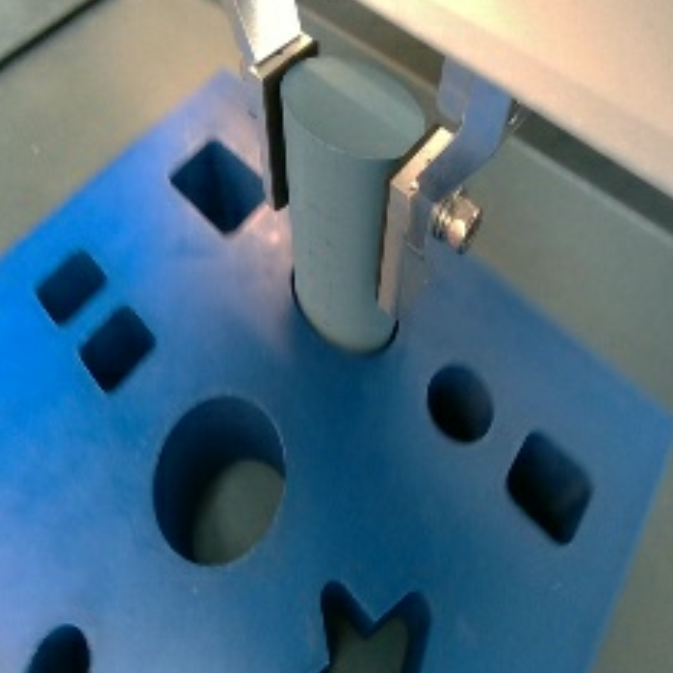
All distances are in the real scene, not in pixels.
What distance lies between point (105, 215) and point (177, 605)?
0.413ft

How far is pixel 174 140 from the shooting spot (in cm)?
20.7

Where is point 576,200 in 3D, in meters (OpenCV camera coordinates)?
(0.136, -0.058, 0.260)

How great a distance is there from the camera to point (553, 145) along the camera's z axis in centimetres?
26.5

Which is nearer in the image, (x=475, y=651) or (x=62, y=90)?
(x=475, y=651)

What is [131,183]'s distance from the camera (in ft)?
0.64

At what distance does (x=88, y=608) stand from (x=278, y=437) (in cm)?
6.7

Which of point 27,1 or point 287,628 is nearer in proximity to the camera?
point 287,628

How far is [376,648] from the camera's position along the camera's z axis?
6.58 inches

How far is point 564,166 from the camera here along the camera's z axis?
0.27 metres

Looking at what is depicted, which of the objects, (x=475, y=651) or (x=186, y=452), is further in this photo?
(x=186, y=452)

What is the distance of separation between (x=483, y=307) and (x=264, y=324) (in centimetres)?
8.2

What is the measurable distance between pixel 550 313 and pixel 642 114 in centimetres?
18.1

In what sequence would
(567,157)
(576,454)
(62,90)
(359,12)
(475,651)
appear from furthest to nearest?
(359,12), (62,90), (567,157), (576,454), (475,651)

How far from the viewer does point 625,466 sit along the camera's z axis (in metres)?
0.15

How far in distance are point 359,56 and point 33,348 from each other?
24.6 centimetres

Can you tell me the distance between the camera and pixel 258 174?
19.9cm

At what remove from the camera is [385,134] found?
11.7 centimetres

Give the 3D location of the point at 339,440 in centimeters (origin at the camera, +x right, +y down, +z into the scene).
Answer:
(0.1, 2.6, 15.0)

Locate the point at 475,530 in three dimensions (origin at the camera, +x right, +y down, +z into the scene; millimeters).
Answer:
(42, 44, 139)

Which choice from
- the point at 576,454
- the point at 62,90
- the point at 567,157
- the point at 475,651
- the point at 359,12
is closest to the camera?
the point at 475,651

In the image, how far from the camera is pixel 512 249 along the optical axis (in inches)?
9.67

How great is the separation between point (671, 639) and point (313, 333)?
0.518ft
